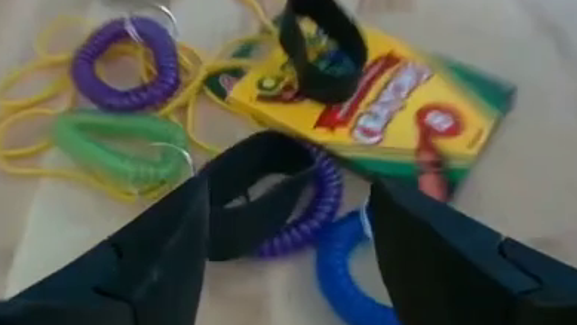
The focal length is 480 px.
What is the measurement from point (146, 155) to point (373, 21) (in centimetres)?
13.2

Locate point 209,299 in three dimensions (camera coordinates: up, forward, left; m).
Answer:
(-0.045, 0.162, 0.026)

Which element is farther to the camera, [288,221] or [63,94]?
[63,94]

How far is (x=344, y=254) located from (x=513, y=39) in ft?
0.47

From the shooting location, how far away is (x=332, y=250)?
0.539ft

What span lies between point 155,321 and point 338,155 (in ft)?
0.40

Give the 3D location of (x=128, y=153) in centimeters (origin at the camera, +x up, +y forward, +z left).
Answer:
(0.4, 18.5, 6.2)

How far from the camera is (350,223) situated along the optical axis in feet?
0.56

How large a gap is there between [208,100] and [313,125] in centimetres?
5.1

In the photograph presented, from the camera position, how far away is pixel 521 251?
75 millimetres

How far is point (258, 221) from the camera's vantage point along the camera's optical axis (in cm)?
16.1

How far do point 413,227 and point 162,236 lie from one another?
43 mm

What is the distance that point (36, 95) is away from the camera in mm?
211

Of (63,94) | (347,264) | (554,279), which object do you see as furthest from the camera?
(63,94)

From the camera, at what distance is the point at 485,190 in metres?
0.18

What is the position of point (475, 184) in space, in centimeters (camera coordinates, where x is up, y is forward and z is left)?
(-0.8, 18.6, -6.9)

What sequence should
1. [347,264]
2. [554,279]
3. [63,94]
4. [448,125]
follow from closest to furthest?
[554,279] → [347,264] → [448,125] → [63,94]

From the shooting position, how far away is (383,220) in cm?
10.1

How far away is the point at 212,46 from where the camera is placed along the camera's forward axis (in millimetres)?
231

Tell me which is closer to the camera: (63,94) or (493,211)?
(493,211)

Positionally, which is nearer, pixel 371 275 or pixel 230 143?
pixel 371 275

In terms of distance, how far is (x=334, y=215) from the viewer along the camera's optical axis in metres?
0.17
